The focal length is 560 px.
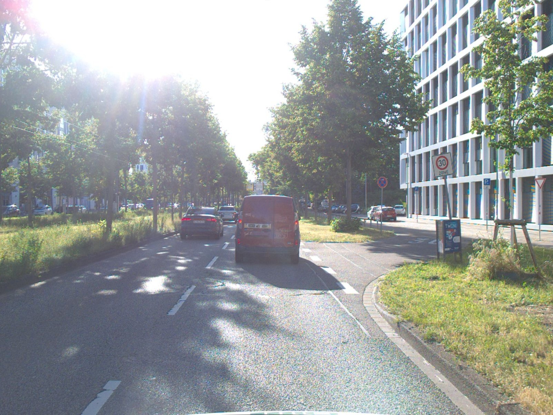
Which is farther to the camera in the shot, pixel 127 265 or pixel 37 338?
pixel 127 265

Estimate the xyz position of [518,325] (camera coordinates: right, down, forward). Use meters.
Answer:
(2.91, 1.35, 6.77)

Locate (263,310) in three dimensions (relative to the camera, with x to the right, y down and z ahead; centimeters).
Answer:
(-19, 144, 819)

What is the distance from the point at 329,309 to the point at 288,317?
873mm

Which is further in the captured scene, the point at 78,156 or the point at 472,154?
the point at 78,156

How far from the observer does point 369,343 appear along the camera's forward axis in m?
6.42

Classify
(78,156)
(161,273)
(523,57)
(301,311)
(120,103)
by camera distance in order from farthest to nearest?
(78,156)
(120,103)
(161,273)
(523,57)
(301,311)

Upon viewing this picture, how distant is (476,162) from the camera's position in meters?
46.0

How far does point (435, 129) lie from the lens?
56208 millimetres

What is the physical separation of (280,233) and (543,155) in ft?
88.8

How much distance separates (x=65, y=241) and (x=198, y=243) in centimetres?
594

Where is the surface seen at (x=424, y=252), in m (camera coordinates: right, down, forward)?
(5.00, 1.46, 18.94)

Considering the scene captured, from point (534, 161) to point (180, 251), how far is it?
2661 cm

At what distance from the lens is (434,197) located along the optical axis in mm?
56874

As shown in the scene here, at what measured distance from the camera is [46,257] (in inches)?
469

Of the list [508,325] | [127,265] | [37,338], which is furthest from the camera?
[127,265]

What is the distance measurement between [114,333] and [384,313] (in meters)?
3.83

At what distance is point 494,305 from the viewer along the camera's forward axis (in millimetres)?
8282

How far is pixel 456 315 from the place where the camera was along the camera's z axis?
23.8ft

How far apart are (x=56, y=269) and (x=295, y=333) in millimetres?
6989

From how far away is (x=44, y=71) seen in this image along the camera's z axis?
12.9m

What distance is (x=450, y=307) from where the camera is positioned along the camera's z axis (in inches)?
304

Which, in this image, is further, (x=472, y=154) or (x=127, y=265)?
(x=472, y=154)
